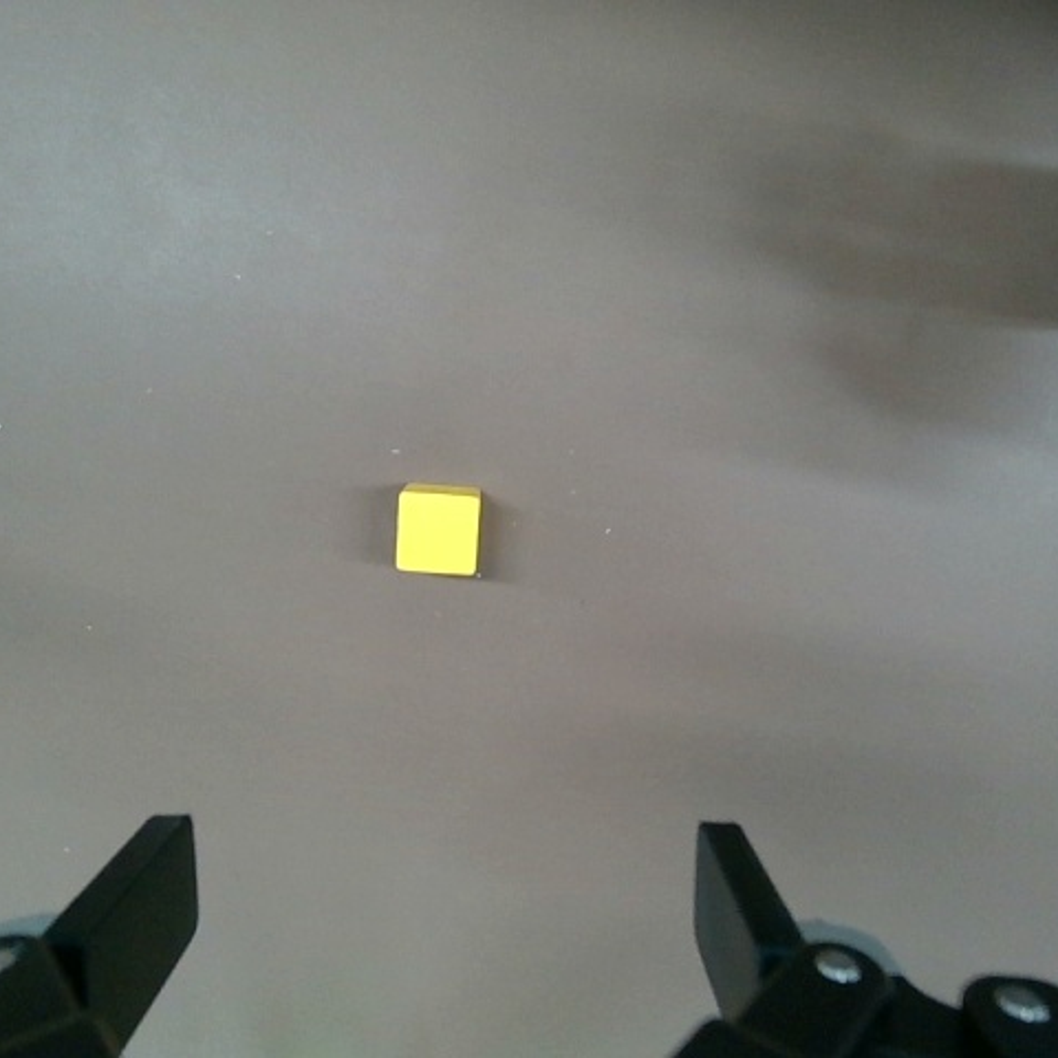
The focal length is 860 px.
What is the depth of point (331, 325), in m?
0.557
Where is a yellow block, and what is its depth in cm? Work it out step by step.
Location: (439, 516)
Edges: (435, 571), (442, 486)
Span in pixels = √((442 - 435)² + (571 - 486)²) = 85 px
Physical span ≈ 5.3 cm
Depth = focal length · physical span / span in pixels = 860 · 5.3 / 85 = 53.6 cm
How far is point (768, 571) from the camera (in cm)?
58.2
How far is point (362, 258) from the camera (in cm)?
55.0
